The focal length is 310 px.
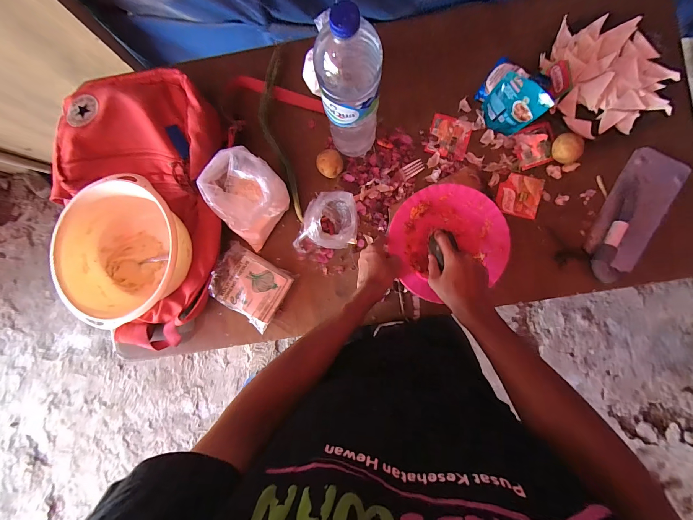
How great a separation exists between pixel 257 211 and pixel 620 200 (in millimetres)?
684

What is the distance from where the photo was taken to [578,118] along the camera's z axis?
1.958 ft

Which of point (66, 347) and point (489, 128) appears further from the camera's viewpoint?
point (66, 347)

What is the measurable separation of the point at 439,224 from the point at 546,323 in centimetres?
107.6

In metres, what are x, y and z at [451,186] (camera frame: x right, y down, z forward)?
(0.196, -0.138, 0.573)

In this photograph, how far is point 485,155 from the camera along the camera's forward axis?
0.610 metres

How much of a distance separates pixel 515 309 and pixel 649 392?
67.7 centimetres

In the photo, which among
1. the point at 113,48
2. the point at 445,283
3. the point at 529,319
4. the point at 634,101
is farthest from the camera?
the point at 529,319

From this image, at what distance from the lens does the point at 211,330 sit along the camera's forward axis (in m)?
0.641

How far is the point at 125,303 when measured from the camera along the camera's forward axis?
1.931 ft

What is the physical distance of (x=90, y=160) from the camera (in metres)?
0.587

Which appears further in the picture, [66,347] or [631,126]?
[66,347]

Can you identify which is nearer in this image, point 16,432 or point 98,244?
point 98,244

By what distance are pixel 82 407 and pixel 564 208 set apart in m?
2.021

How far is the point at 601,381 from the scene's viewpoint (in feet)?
4.334

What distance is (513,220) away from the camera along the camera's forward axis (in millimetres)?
607

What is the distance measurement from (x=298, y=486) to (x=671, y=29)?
3.133 feet

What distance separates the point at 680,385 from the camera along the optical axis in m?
1.319

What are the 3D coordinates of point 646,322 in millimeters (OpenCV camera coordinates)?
(1303, 272, 1328)

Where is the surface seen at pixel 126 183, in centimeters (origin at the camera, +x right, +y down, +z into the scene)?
(-40.0, -13.9, 55.4)

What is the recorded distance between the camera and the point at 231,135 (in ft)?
1.942

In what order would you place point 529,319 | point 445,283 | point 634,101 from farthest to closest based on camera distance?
point 529,319 > point 634,101 > point 445,283

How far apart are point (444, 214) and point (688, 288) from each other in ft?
4.855
